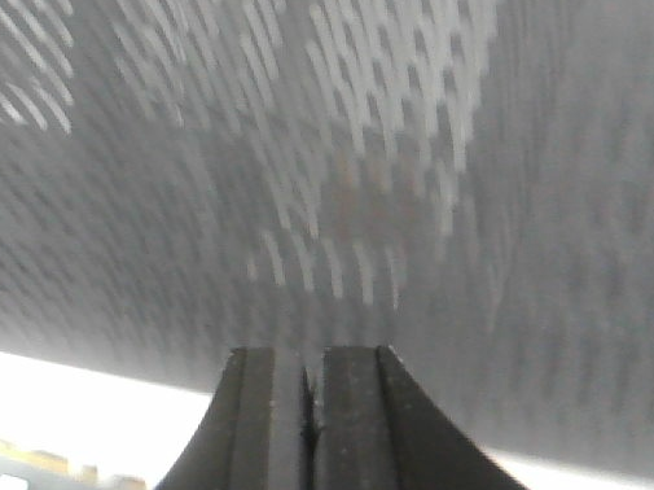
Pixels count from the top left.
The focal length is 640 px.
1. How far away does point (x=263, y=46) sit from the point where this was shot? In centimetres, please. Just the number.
28.8
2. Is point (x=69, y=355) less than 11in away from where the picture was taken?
Nope
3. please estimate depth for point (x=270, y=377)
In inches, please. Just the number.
3.8
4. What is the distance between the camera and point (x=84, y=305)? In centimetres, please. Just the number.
36.8
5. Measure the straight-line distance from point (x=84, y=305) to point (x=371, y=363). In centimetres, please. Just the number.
30.5
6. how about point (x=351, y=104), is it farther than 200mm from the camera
Yep
